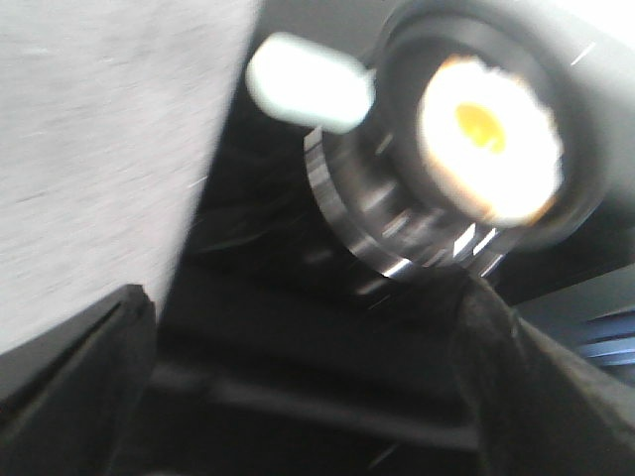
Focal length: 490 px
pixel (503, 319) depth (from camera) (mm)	90
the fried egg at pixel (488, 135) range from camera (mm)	304
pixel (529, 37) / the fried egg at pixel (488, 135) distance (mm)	88
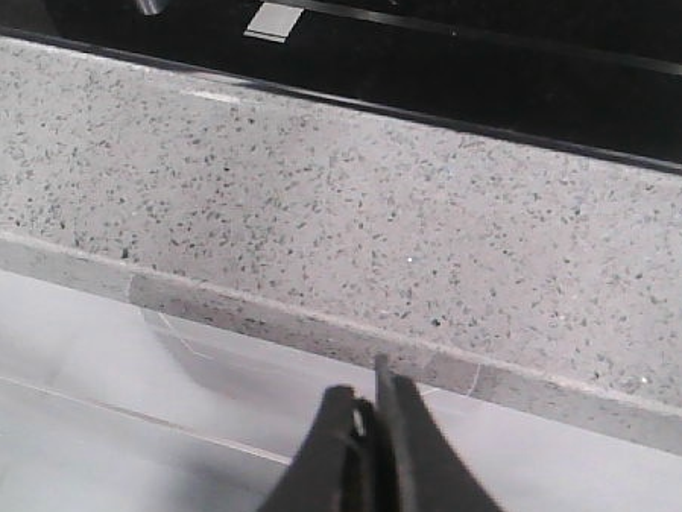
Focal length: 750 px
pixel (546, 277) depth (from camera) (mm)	253
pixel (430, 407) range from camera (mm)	263
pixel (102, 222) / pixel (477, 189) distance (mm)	138
